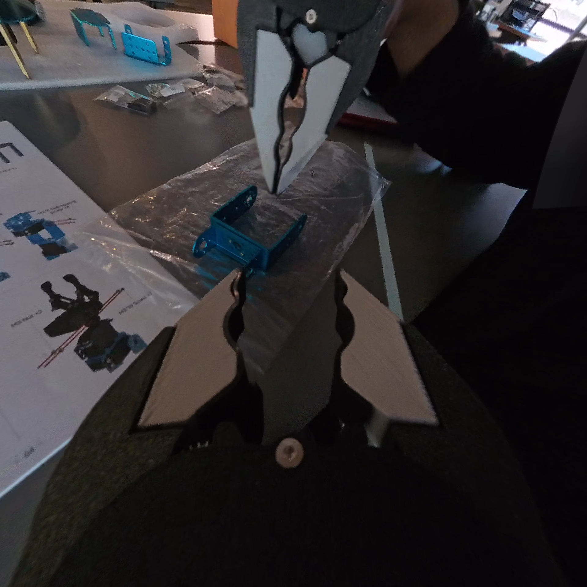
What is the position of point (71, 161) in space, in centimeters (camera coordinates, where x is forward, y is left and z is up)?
(22.1, 19.8, 11.8)

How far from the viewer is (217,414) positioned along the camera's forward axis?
0.217ft

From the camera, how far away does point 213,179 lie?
249 mm

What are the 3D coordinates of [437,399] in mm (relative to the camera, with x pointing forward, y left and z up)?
(66, -39, -28)

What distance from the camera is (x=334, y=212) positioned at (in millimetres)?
262

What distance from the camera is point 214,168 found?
258mm

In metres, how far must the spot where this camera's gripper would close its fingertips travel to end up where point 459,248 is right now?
0.224

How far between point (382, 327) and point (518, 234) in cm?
21.1

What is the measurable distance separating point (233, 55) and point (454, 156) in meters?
0.423

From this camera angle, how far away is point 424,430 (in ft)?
0.196

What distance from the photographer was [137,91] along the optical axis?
1.014 ft

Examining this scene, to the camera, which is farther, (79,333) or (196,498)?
(79,333)

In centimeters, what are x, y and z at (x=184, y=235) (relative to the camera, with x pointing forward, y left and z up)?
(20.3, 9.0, 4.8)

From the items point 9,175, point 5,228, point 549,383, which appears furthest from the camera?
point 9,175

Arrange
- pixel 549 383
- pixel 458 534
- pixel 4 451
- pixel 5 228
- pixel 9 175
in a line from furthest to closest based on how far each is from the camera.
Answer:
pixel 9 175 > pixel 5 228 > pixel 549 383 > pixel 4 451 > pixel 458 534

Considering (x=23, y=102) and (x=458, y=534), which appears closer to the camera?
(x=458, y=534)

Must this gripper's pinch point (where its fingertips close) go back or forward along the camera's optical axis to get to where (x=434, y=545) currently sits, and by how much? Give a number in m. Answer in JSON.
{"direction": "back", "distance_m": 0.113}

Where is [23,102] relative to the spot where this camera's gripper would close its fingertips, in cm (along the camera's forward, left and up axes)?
(9.8, 27.5, 18.0)

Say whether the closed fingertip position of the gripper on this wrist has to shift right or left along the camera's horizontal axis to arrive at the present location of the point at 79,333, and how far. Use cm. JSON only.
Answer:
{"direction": "left", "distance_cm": 12.8}

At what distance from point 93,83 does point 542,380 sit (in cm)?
51.7

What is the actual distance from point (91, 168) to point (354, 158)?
29.5 cm

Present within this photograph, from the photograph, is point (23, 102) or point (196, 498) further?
point (23, 102)

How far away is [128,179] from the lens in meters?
0.225

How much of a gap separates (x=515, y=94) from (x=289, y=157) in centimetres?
26.3

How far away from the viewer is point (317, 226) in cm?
24.4

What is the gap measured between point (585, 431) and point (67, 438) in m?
0.262

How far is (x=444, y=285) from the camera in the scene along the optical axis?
23.8 centimetres
